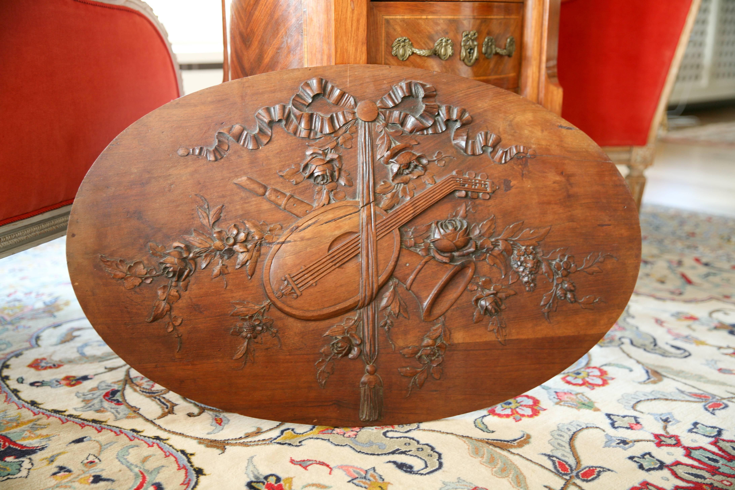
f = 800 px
The estimated length of the carved ribbon tail at (x=368, y=278) is 385 millimetres.
Taking the carved flower garland at (x=506, y=260) and the carved ribbon bow at their real sizes, the bigger is the carved ribbon bow.
From where the picture was taken, the carved tassel is about 1064 millimetres away.
